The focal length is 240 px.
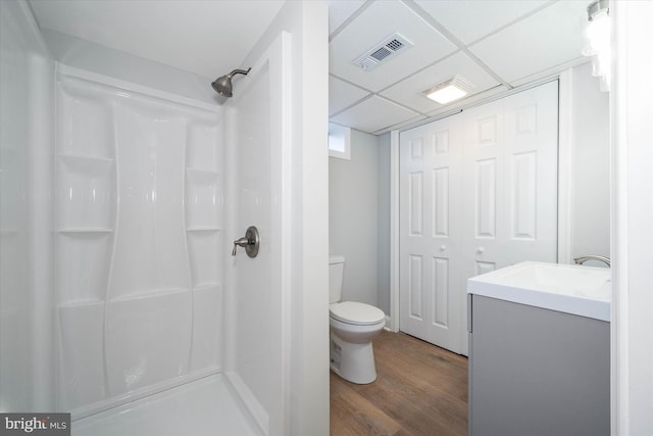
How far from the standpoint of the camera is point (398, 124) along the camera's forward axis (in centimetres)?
241

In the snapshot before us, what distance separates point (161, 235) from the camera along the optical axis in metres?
1.55

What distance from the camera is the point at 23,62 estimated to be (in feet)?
3.39

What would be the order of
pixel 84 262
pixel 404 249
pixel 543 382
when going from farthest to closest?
pixel 404 249
pixel 84 262
pixel 543 382

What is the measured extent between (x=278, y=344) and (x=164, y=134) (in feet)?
4.78

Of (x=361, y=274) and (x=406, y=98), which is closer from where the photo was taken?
(x=406, y=98)

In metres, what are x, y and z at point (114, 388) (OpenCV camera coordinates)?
(-1.22, 0.98, 1.38)

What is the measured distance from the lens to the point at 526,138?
173cm

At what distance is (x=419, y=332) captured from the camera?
234 centimetres

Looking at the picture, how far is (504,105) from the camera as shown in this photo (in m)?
1.84

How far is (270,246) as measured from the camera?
1.16 metres

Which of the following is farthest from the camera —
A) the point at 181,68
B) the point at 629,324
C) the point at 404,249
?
the point at 404,249

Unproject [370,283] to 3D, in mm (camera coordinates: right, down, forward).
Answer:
(487, 717, 2645)

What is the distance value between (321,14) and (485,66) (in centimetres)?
112

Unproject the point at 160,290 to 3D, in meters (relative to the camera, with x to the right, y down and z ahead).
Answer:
(-1.06, 0.46, 1.54)

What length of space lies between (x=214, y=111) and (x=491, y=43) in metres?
1.75

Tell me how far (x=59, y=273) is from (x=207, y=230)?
2.43 ft

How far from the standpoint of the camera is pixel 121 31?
49.5 inches

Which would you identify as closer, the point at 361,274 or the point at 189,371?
the point at 189,371

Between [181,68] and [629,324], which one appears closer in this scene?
[629,324]

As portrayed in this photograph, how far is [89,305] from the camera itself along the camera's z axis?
133 cm

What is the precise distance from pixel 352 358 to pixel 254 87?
1.88 m

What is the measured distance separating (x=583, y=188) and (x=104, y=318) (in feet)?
9.80
